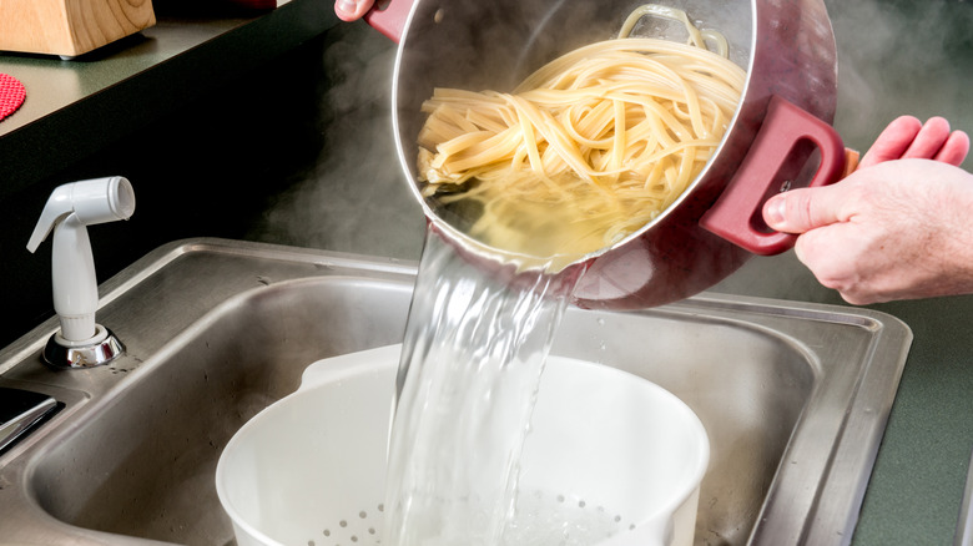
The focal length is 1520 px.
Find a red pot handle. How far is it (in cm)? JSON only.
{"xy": [764, 175], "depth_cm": 92.9}
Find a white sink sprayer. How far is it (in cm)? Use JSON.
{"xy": [80, 266], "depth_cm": 109.5}
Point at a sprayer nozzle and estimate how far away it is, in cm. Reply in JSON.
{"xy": [85, 205], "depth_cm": 104.9}
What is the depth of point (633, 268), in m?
1.01
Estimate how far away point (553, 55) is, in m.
1.18
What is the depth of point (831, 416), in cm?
109.8
